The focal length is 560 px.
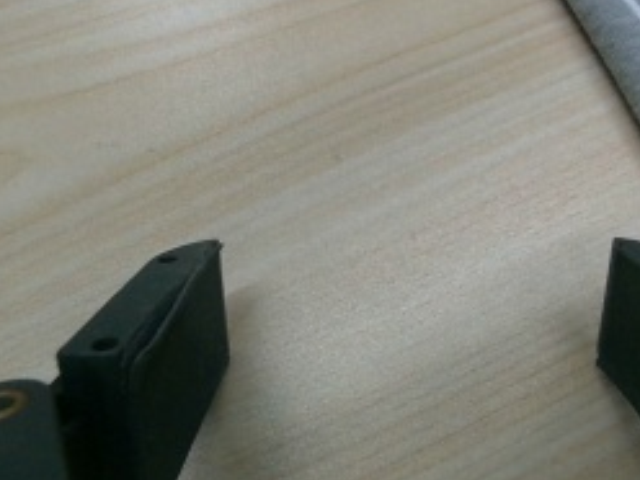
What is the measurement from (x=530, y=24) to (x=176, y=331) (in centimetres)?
12.3

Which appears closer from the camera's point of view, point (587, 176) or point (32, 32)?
point (587, 176)

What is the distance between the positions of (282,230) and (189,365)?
50 mm

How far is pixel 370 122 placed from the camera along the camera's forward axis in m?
0.14

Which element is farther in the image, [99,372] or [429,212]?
[429,212]

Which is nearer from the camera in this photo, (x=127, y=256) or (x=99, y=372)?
(x=99, y=372)

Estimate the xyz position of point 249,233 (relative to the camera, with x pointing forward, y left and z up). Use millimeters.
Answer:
(127, 15, 1)

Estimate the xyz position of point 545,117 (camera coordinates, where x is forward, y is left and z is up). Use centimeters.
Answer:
(13.3, -5.6, 3.0)

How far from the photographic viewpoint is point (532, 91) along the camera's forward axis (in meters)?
0.14

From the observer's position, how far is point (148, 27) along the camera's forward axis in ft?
0.50

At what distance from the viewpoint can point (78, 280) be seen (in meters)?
0.12

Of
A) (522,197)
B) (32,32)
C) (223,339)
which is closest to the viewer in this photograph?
(223,339)

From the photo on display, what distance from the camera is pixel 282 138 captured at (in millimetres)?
136

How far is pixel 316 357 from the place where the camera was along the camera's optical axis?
116 millimetres

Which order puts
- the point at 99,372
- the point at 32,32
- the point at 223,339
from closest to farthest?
the point at 99,372 → the point at 223,339 → the point at 32,32

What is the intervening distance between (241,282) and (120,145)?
4.6cm

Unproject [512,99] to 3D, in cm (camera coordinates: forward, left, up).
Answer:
(13.5, -4.8, 3.5)

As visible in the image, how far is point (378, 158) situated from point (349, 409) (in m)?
0.06

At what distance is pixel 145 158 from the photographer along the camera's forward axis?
136 mm

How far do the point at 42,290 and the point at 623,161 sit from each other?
0.14m

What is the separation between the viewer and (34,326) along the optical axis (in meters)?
0.12

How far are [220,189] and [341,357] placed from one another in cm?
4.8

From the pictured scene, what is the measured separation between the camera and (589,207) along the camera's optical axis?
0.406 feet
